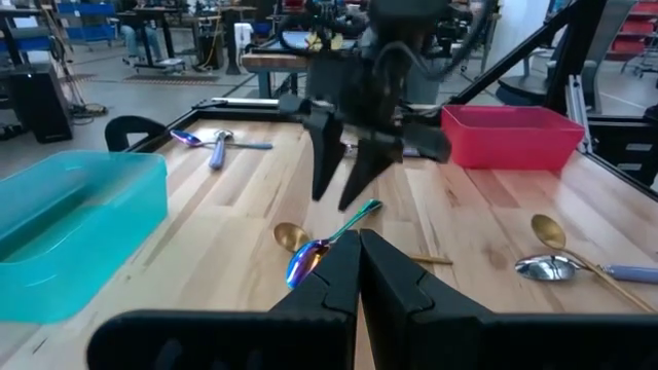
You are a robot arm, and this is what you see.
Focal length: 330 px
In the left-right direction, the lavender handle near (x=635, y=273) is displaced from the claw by 0.267 meters right.
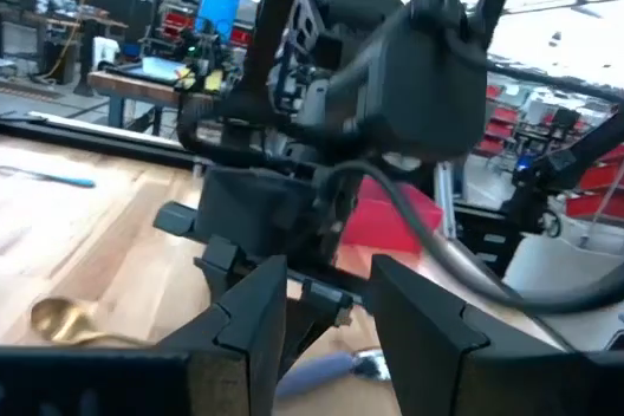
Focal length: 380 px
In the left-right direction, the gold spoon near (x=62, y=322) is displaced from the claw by 0.172 meters left.
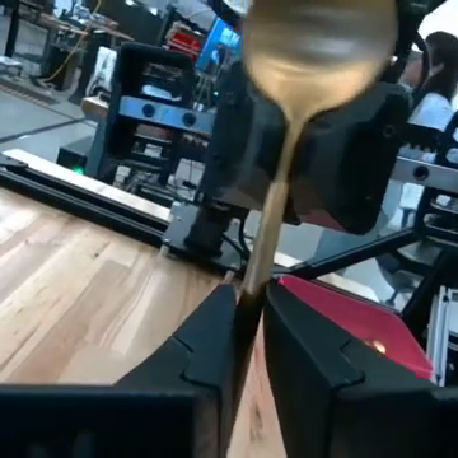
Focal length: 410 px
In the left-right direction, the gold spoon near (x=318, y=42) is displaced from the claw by 0.016 meters right.
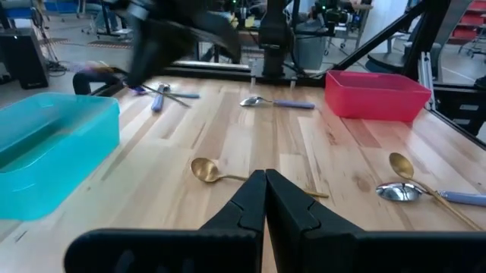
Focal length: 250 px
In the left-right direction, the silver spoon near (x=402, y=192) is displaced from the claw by 0.188 meters right.
